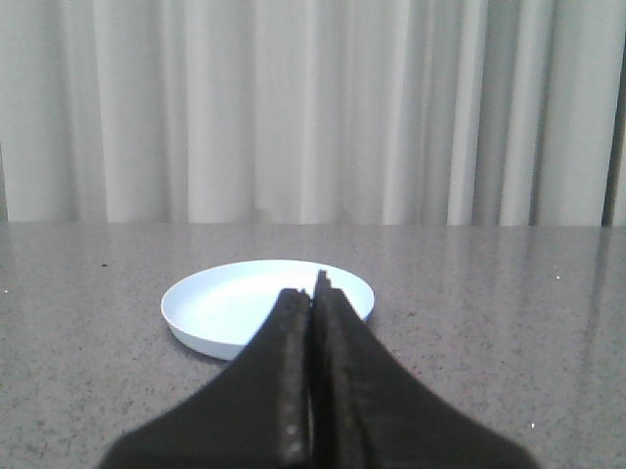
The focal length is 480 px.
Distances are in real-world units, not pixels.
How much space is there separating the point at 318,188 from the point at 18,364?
1.578 feet

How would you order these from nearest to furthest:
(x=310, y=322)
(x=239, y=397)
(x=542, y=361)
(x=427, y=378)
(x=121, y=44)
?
(x=239, y=397), (x=310, y=322), (x=427, y=378), (x=542, y=361), (x=121, y=44)

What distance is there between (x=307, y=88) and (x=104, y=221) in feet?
1.257

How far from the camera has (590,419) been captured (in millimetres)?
288

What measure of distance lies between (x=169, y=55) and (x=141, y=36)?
46 millimetres

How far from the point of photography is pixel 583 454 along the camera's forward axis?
10.17 inches

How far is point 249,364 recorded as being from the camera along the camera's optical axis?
8.2 cm

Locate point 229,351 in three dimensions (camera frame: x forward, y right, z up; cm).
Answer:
(33.9, -5.9, -9.8)

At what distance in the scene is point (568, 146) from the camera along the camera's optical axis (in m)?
0.755

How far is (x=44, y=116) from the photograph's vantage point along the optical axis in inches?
28.66

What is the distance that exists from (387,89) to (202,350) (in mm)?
510

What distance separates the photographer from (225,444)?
2.27 inches

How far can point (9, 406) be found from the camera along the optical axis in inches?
11.63

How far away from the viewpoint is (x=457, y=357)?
14.13 inches

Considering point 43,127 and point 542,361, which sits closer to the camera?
point 542,361

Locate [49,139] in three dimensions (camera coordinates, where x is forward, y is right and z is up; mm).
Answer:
(737, -403, 112)

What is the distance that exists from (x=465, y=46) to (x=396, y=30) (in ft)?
0.341

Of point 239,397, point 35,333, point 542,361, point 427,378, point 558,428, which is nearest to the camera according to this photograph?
point 239,397

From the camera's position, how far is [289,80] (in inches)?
28.26

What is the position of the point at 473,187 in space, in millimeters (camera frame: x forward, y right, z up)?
(759, 253, 41)

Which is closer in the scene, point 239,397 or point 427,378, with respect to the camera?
point 239,397

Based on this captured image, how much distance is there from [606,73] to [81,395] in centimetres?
77.9

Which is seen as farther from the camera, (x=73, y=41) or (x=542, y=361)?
(x=73, y=41)
